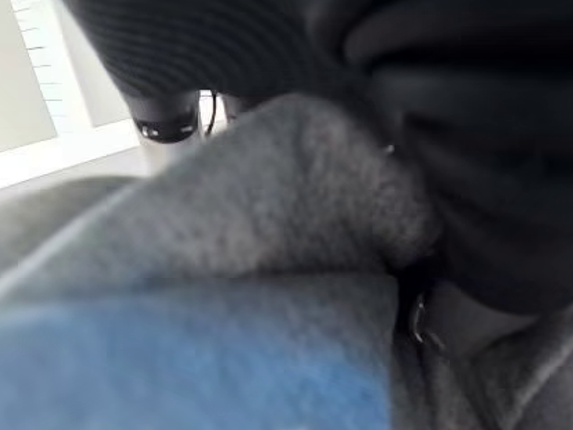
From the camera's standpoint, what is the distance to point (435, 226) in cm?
7.8

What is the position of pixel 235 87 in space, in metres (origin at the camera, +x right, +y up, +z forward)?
(-0.009, 0.023, 0.086)

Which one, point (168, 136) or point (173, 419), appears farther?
point (168, 136)

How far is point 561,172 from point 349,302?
3.7cm

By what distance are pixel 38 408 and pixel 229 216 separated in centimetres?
3.9

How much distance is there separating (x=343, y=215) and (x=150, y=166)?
68 mm

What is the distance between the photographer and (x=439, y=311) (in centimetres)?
8.6

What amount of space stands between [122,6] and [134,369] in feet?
0.18

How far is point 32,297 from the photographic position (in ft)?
0.20

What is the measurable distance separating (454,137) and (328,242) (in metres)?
0.03

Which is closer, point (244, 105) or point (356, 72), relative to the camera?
point (356, 72)

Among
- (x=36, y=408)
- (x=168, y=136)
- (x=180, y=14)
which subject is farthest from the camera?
(x=168, y=136)

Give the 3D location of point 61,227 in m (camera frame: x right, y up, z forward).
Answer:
(-0.038, -0.002, 0.074)

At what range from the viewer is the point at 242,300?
70mm

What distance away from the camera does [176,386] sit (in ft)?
0.20

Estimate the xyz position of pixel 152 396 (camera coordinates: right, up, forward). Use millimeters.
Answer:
(-19, -25, 58)

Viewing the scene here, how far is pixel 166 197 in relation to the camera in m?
0.07

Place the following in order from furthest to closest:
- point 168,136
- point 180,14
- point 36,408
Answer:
point 168,136 → point 180,14 → point 36,408

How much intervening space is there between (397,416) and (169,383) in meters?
0.04

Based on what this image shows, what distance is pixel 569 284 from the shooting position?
0.07 meters

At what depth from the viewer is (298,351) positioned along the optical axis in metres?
0.07

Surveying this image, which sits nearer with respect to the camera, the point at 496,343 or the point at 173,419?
the point at 173,419

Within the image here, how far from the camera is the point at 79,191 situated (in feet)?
0.27
